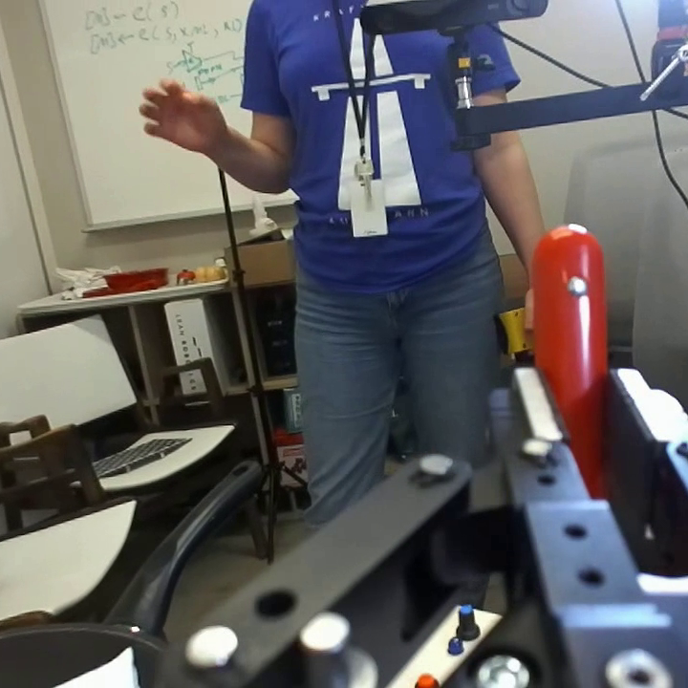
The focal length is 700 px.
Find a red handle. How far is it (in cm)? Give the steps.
Position in the image: (566, 270)
Edges: (536, 364), (606, 361)
Span in pixels = √((606 − 536)² + (364 − 361)²) = 70 px
Physical span ≈ 1.7 cm
Distance = focal length × physical span ÷ span in pixels = 700 × 1.7 ÷ 70 = 17.0 cm
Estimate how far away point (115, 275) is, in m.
2.209
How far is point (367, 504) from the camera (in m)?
0.113
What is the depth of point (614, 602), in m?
0.086
